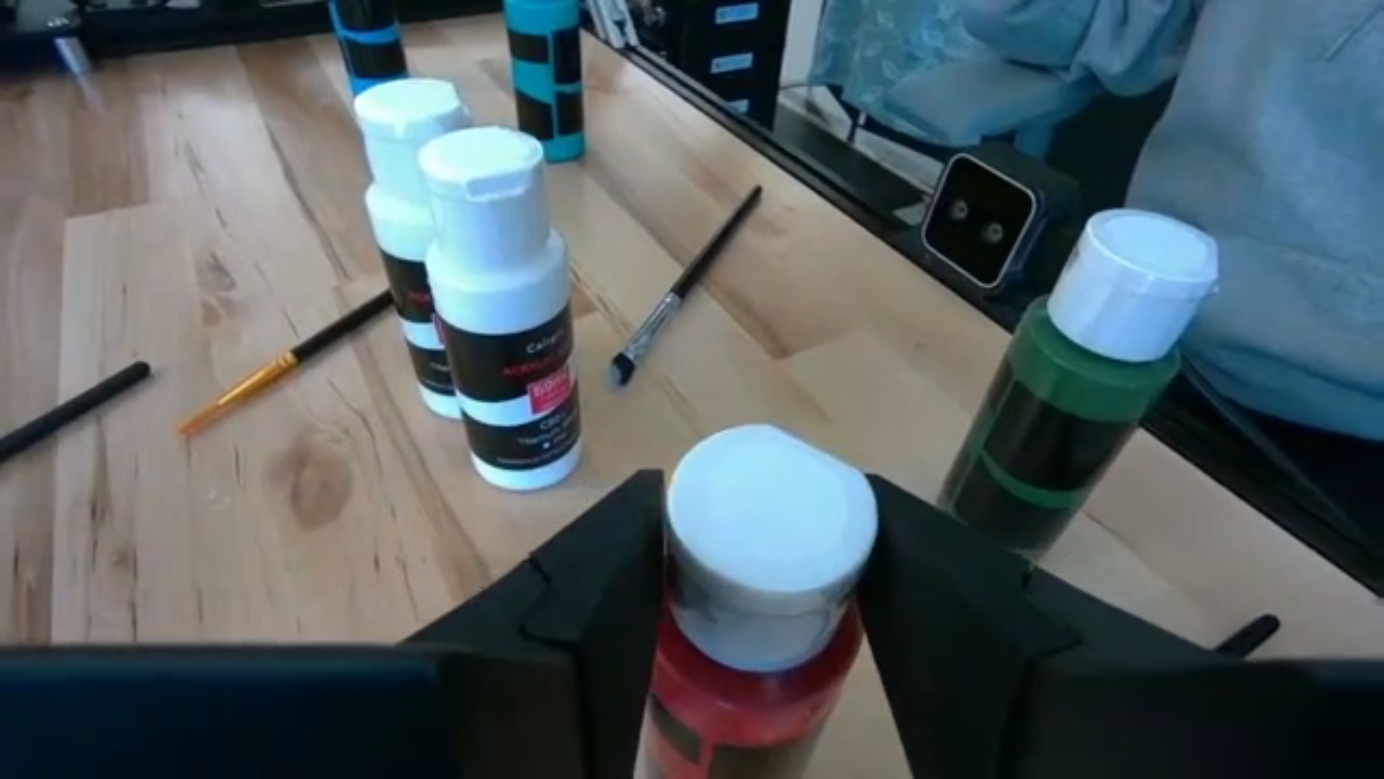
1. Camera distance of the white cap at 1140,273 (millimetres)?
That's 136 mm.
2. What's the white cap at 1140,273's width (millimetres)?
It's about 26 mm across.
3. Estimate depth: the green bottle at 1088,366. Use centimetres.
It's about 14.9 cm away.
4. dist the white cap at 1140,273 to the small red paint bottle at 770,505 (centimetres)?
Close to 9.9 cm.
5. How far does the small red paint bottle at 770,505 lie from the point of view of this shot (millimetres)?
The small red paint bottle at 770,505 sits about 87 mm away.
